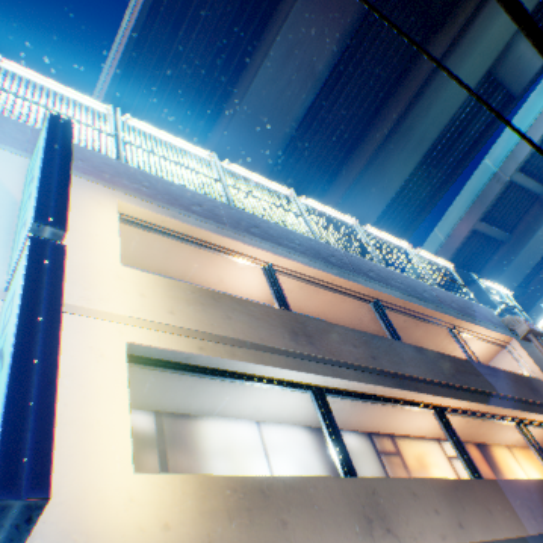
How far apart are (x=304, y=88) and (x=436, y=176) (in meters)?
10.5

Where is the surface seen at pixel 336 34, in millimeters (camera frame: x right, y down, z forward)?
(2738, -9356, 19687)

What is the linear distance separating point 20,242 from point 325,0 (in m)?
17.3

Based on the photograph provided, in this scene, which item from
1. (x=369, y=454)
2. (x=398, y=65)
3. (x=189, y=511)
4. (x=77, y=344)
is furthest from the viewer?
(x=398, y=65)

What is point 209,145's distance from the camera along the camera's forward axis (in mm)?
22584

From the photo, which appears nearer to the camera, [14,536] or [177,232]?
[14,536]

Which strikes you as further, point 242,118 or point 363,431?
point 242,118

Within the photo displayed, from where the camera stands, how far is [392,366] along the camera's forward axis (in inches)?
323

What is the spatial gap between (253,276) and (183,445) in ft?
12.9

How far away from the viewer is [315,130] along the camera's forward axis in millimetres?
23831

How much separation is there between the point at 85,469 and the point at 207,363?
2.15 meters

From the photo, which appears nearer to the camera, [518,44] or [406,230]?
[518,44]

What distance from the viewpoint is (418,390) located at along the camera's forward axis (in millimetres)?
8009

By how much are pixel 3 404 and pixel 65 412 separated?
49.8 inches

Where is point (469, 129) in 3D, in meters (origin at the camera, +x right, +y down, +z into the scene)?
(11.04, -7.83, 25.84)

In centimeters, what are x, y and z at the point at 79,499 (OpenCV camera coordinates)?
(-148, 182, 403)

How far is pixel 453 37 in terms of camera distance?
20.8 m

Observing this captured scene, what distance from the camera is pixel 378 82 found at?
22.9 meters

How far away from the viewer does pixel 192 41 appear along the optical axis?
20.5 metres

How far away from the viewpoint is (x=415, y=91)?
21984 mm

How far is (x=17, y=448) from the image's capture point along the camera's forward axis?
10.4ft

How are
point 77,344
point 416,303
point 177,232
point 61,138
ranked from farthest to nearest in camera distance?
point 416,303, point 177,232, point 61,138, point 77,344

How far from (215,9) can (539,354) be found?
1740 centimetres
